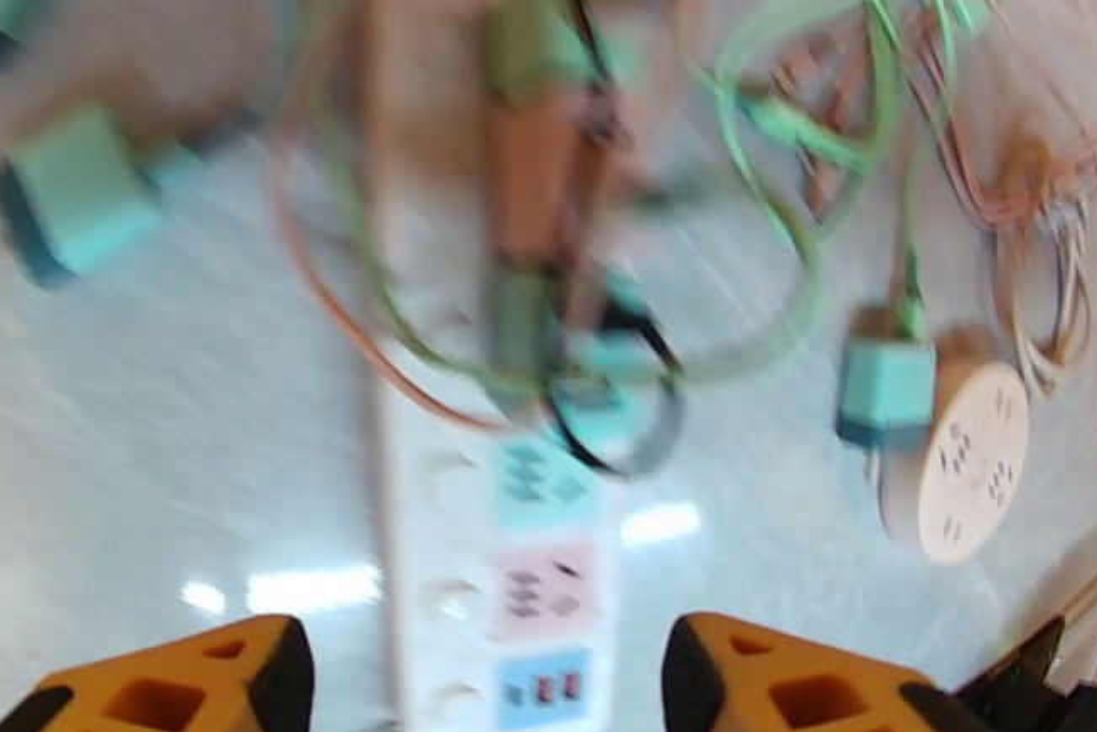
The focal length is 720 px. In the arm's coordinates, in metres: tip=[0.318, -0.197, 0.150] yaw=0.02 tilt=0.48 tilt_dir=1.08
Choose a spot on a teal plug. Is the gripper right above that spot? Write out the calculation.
Teal plug: at (76, 194)
Where the gripper would land: (383, 430)
Gap right in the image ≈ -0.089 m
Gap up in the image ≈ 0.067 m
Image right, in the arm's axes = (cos(yaw), sin(yaw)) = (cos(0.02), sin(0.02)) = (1.000, 0.020)
Image up, in the arm's axes = (-sin(yaw), cos(yaw)) = (-0.020, 1.000)
Move = gap right × image right + gap up × image up = -0.089 × (1.000, 0.020) + 0.067 × (-0.020, 1.000) = (-0.090, 0.065) m
Target = tip + move = (0.318, -0.197) + (-0.090, 0.065) = (0.228, -0.132) m
Distance to move = √((-0.090)² + 0.065²) = 0.111 m
Lined up (within 0.02 m)? 0.111 ≥ 0.02, so no
